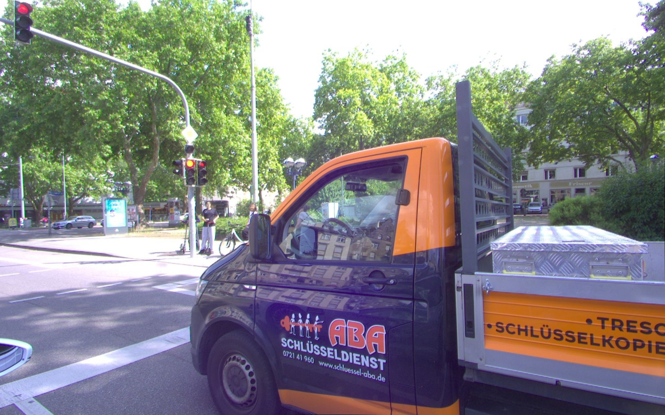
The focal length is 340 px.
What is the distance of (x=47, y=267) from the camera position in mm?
9993

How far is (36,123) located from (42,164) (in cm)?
3032

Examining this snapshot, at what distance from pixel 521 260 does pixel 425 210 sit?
1.49m

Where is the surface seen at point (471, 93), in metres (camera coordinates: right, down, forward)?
(0.62, -0.51, 1.51)

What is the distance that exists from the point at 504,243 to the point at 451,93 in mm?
723

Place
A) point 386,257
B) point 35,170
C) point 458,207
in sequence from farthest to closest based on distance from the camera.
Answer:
point 35,170, point 386,257, point 458,207

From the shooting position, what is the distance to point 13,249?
1633 cm

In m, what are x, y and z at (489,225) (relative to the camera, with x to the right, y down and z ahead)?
(1.14, 0.08, 2.48)

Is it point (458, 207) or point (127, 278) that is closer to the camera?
point (458, 207)

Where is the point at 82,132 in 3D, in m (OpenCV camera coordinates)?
(-14.94, -4.67, 20.31)

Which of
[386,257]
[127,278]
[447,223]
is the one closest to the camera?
[447,223]

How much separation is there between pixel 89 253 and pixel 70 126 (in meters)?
12.7

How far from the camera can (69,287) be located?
7105 mm

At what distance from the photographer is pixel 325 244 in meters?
2.77

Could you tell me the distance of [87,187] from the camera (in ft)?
206

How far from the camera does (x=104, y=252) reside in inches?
519

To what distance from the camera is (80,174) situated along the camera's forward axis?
50.0 m

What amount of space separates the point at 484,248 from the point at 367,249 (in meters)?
0.80

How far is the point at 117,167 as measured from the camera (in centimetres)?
6081

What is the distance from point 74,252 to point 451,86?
17.6 metres

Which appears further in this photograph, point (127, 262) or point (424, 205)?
point (127, 262)

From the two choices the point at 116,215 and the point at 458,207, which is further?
the point at 116,215

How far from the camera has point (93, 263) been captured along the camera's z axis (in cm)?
1079
